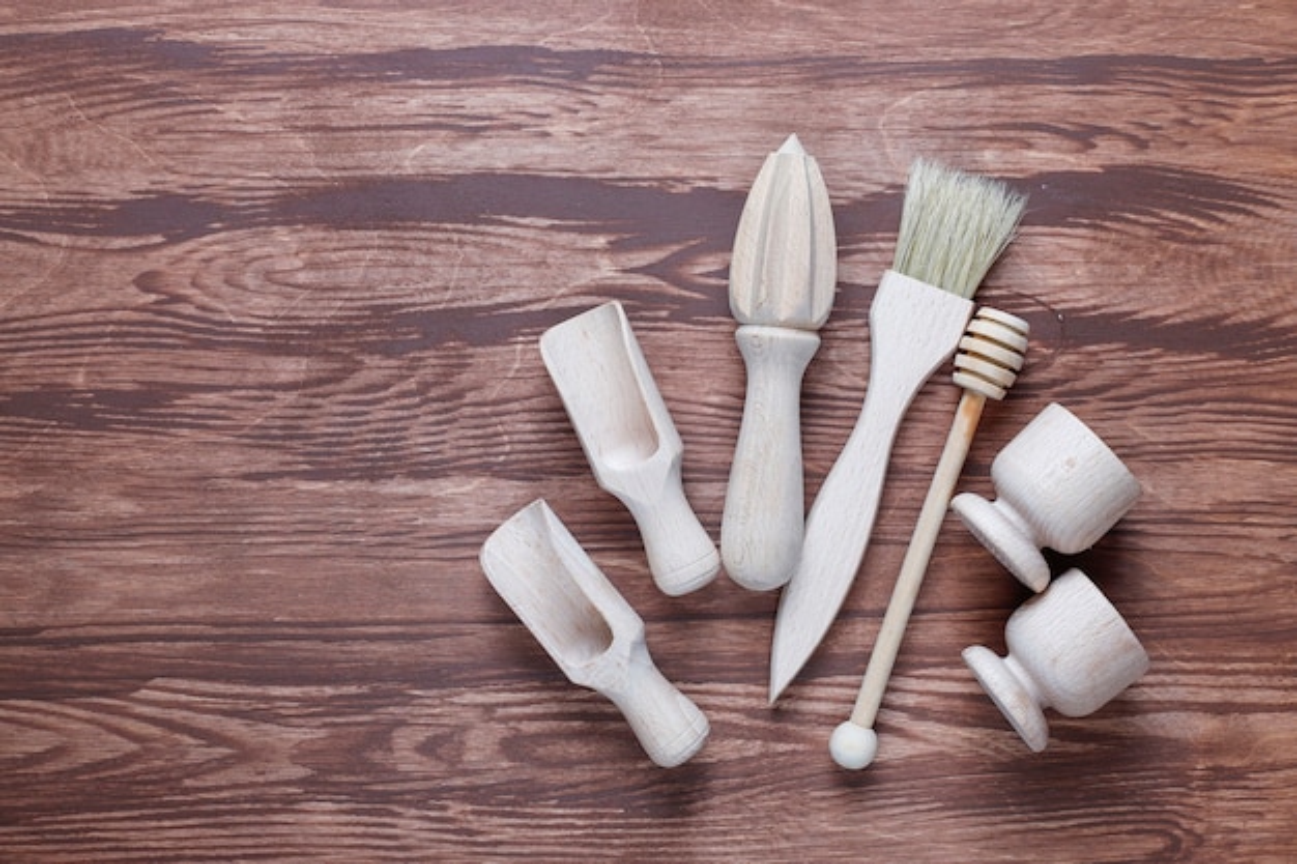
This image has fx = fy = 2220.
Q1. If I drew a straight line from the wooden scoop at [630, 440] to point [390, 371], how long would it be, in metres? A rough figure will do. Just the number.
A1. 0.10

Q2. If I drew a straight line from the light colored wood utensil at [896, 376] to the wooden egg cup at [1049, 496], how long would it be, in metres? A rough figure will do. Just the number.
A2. 0.08

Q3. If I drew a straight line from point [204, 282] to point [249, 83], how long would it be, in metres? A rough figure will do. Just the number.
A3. 0.08

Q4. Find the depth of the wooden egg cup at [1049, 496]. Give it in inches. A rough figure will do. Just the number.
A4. 33

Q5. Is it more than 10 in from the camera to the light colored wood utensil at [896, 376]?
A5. yes

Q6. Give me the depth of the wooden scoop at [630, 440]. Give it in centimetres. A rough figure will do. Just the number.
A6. 86

